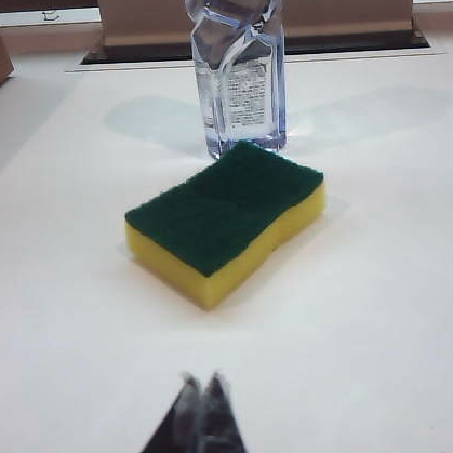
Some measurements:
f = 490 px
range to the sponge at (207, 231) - 0.267 metres.
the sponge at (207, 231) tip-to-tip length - 0.106 metres.
